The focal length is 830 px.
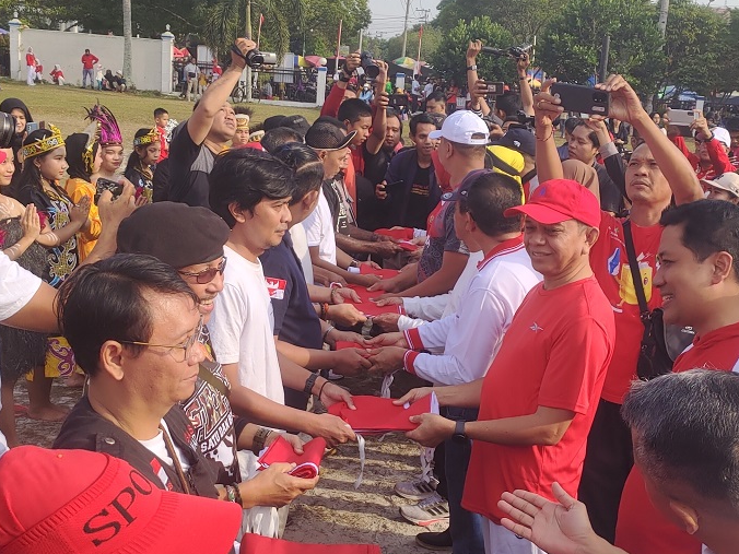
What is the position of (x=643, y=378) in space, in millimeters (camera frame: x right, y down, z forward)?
(1309, 485, 3874)

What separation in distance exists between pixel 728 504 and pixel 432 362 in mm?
2056

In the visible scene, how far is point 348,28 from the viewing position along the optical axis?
218 ft

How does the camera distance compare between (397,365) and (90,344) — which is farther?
(397,365)

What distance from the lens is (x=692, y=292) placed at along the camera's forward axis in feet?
8.88

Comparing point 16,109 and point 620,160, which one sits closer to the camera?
point 620,160

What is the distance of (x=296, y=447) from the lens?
10.1 ft

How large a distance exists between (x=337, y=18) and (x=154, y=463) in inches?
2487

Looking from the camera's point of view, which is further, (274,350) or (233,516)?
(274,350)

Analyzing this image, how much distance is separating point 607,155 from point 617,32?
36197 millimetres

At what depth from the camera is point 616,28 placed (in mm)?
40231

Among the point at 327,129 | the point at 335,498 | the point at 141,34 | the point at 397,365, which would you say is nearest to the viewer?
the point at 397,365

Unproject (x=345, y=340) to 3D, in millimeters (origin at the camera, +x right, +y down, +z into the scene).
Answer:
(-135, 383, 5017)

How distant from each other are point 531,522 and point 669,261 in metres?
1.12

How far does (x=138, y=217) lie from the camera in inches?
111

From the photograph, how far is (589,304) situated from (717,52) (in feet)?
163

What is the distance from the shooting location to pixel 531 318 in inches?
120

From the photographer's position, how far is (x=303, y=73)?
50.1 meters

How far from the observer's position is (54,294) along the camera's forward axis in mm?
3304

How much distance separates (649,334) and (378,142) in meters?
5.24

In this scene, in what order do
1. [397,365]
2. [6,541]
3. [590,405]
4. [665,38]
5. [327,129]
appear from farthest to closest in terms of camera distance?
[665,38] > [327,129] > [397,365] > [590,405] > [6,541]

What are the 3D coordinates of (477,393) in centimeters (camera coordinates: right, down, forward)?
(45, 49, 343)

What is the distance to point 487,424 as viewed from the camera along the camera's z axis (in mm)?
2984
